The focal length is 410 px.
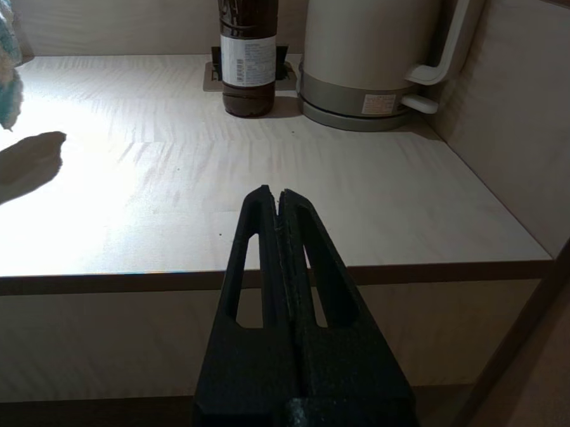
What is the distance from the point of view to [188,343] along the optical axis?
1.061 feet

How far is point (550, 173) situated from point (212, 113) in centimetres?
34.8

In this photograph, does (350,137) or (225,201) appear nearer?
(225,201)

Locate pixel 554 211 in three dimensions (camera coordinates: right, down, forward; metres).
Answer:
(0.201, -0.002, 0.323)

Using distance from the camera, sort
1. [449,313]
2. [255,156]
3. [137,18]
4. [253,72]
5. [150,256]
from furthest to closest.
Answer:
[137,18] → [253,72] → [255,156] → [449,313] → [150,256]

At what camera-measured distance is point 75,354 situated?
0.316 metres

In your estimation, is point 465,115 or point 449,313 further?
point 465,115

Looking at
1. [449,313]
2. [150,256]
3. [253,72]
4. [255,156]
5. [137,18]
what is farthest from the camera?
[137,18]

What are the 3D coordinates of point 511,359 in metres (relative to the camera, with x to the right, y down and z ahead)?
(0.206, 0.134, 0.389)

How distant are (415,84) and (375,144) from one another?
7.8 centimetres

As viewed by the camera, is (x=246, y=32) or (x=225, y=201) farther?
(x=246, y=32)

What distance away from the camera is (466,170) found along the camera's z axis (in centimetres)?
41.6

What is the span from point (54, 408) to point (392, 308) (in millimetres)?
317

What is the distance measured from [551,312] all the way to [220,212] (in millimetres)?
279

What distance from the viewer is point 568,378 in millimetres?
330

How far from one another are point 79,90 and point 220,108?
0.207 m

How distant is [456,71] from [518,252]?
0.188 m

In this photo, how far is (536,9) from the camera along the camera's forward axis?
0.326 meters

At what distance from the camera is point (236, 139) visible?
1.451ft

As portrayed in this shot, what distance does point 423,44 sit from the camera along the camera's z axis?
0.427m

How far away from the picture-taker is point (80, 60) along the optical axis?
0.647 m

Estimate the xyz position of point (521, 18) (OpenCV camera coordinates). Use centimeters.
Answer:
(18.6, -15.5, 34.2)

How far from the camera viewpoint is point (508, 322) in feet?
1.170
